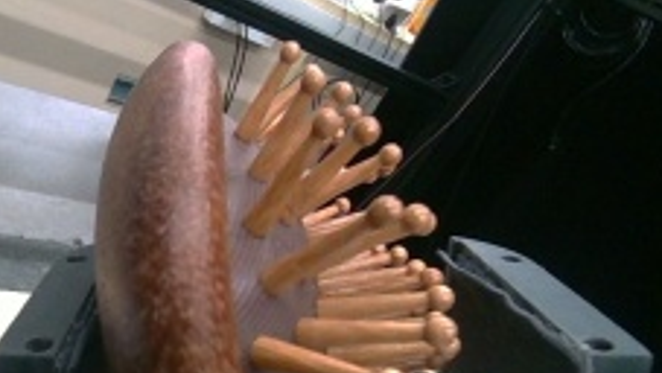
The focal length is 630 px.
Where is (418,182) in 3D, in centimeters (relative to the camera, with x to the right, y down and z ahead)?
(17.8, -0.6, 140.1)

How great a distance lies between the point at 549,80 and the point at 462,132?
0.665 feet

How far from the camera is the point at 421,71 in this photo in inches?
53.95

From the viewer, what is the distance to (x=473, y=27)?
134.8 cm

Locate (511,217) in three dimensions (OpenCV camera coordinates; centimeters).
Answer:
(38.4, 7.1, 146.3)

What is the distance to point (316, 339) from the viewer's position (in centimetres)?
9.3

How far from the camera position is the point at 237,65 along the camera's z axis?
142.2 cm

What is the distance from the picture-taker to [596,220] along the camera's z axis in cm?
134.6

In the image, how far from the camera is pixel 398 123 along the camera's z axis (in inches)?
55.10

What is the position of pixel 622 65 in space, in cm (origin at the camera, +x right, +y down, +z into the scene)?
(55.2, -22.8, 136.6)

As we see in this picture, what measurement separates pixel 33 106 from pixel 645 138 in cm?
159.0

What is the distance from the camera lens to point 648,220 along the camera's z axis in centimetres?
127.6

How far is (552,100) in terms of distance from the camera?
143.0 cm

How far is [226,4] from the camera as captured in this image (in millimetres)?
1004

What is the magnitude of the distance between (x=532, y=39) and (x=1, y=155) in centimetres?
126.1

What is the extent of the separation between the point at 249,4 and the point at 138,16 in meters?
0.352
